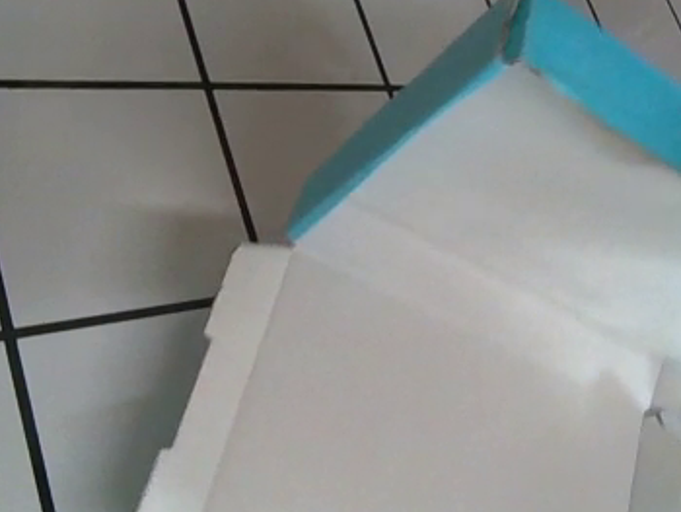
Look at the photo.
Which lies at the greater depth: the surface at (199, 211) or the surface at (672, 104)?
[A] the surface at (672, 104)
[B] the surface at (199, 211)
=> B
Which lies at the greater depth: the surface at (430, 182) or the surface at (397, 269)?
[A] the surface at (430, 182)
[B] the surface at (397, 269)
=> B
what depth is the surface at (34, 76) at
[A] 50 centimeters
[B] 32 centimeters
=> B
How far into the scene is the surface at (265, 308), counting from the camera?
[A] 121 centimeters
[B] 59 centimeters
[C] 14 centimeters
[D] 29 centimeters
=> D
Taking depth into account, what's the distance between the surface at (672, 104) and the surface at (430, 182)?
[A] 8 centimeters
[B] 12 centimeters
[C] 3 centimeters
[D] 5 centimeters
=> A
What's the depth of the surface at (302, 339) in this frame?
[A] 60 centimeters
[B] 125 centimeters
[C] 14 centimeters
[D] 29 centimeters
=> D
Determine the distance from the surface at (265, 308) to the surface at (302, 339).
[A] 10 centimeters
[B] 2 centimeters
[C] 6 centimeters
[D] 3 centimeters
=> B
